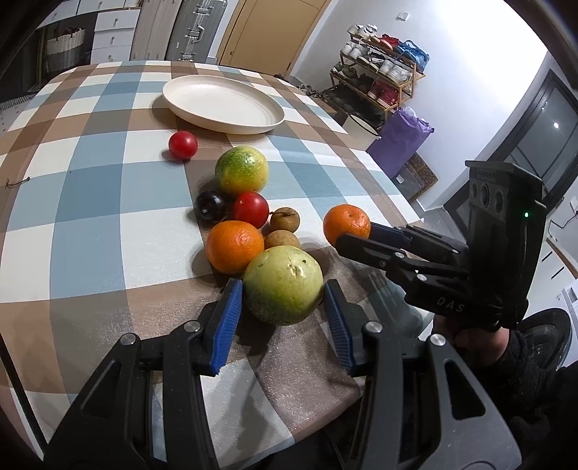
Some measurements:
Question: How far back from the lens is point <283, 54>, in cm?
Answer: 199.9 centimetres.

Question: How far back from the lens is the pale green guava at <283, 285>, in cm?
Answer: 10.8 centimetres.

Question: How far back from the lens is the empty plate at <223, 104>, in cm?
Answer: 31.4 centimetres.

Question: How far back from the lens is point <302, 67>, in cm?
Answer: 216.6 centimetres.

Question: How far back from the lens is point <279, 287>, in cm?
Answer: 10.8 centimetres.

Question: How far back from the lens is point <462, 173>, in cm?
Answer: 111.9 centimetres.

